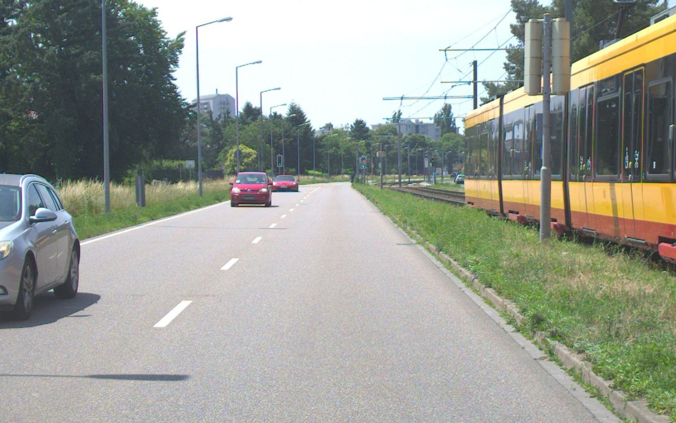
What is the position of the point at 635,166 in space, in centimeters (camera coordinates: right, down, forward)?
(429, -64, 2269)

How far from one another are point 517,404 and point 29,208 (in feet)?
30.1

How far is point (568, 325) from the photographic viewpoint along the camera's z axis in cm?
1401

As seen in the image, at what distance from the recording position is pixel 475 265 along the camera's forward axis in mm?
23284

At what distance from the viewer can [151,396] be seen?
35.9 ft

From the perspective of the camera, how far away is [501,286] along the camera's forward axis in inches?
758

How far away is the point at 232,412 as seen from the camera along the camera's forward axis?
1020cm

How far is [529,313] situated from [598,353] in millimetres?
3880

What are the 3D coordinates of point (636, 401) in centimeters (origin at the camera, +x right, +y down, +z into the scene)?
(187, 118, 987)

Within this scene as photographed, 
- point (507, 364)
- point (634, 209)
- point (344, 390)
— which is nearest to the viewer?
point (344, 390)

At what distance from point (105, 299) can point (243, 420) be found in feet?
30.4

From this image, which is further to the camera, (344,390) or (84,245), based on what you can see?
(84,245)

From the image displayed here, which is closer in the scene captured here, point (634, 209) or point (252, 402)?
point (252, 402)

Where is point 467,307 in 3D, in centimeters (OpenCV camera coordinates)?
(148, 109, 1805)

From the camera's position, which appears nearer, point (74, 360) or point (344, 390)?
point (344, 390)

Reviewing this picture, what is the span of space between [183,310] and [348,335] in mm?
3174

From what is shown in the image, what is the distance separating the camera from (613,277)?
17.9 metres

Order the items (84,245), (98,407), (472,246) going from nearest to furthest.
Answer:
(98,407)
(84,245)
(472,246)

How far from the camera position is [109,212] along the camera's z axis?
40.9 metres

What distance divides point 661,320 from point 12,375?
5379 mm

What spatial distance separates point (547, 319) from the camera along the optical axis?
14276 millimetres

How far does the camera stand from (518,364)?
505 inches

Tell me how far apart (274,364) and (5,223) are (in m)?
5.34
